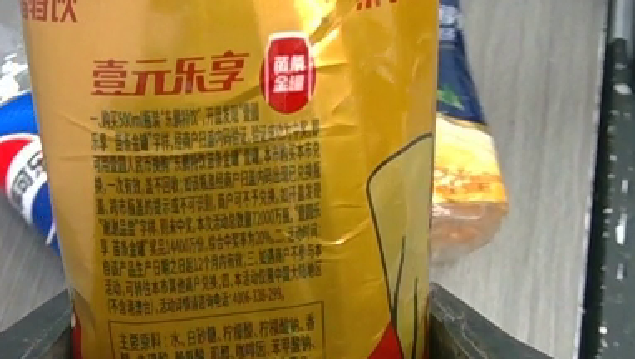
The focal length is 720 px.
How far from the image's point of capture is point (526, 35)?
45.3 cm

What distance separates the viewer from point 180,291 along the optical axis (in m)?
0.093

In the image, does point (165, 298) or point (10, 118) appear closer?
point (165, 298)

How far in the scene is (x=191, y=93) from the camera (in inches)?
3.32

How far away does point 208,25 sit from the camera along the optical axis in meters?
0.082

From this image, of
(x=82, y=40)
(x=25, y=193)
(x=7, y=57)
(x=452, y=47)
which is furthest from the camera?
(x=452, y=47)

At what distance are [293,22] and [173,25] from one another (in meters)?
0.014

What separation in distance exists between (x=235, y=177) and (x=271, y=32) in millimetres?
18

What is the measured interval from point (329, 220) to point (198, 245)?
0.057 ft

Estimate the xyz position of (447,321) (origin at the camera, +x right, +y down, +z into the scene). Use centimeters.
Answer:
(2.1, 2.3, 11.5)

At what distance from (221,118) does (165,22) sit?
0.013 meters

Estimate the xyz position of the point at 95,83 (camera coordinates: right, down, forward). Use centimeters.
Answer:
(-2.6, -1.1, 8.4)

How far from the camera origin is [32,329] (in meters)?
0.107

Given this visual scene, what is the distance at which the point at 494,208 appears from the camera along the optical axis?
0.334 m

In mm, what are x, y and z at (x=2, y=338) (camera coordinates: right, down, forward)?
(-47, 24, 103)

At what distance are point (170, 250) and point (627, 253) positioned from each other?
360 mm

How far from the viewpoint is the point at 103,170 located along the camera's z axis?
0.286ft

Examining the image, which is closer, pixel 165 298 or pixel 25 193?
pixel 165 298

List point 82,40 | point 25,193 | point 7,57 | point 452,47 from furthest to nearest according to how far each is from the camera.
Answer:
1. point 452,47
2. point 7,57
3. point 25,193
4. point 82,40

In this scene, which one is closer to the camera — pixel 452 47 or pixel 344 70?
pixel 344 70

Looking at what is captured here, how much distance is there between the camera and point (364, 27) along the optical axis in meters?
0.089

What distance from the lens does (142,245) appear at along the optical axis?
0.090 m

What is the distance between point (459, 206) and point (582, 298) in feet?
0.346
